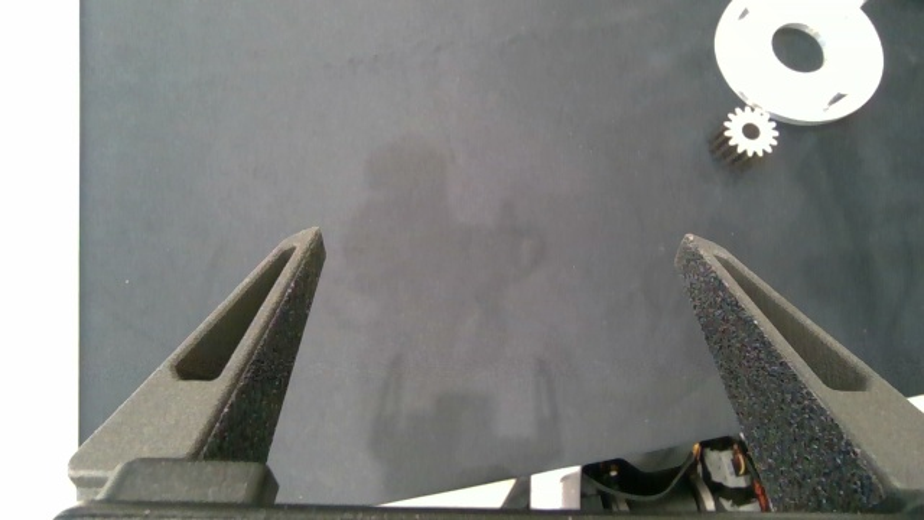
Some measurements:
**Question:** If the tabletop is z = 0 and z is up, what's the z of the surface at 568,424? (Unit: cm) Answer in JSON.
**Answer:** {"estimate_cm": 0.0}

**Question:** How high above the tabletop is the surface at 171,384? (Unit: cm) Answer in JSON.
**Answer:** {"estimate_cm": 27.2}

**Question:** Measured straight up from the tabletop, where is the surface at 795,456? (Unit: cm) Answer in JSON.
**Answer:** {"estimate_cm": 26.6}

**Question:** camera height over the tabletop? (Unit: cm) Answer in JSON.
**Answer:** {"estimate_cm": 35.1}

